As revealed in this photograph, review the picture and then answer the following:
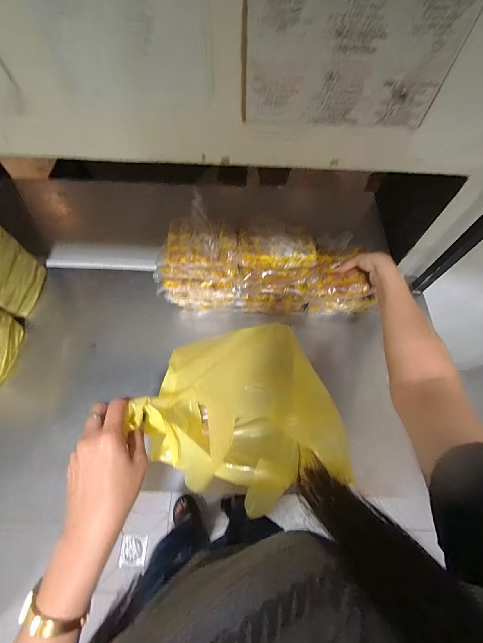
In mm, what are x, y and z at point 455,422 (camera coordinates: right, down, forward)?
(215, 102, 274)

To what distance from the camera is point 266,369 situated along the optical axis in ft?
1.523

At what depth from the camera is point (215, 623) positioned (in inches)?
7.03

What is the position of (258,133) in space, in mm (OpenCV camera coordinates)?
(27, -300, 434)

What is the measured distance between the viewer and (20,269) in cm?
58.7

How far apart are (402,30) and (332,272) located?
350mm

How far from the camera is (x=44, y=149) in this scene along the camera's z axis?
0.453 metres

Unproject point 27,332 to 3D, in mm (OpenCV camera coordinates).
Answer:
(-474, 25, 605)

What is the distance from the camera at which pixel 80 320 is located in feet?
2.075

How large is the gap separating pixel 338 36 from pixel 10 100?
1.527 feet

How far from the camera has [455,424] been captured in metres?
0.273

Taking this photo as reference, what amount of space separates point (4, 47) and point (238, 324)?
0.579m

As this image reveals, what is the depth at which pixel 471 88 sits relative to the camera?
0.443 meters

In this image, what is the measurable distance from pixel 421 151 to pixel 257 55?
38.2cm

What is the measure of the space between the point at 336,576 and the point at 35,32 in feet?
2.143

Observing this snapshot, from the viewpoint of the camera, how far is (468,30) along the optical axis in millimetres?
329

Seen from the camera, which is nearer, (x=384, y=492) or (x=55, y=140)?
(x=55, y=140)

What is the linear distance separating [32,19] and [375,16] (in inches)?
16.31

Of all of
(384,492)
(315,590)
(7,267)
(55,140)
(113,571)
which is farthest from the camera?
(113,571)

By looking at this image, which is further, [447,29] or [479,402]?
[479,402]

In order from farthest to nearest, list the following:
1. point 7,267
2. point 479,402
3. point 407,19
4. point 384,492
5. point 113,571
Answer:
point 479,402
point 113,571
point 384,492
point 7,267
point 407,19

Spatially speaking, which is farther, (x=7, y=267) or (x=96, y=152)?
(x=7, y=267)

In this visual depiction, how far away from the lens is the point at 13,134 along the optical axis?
0.437m
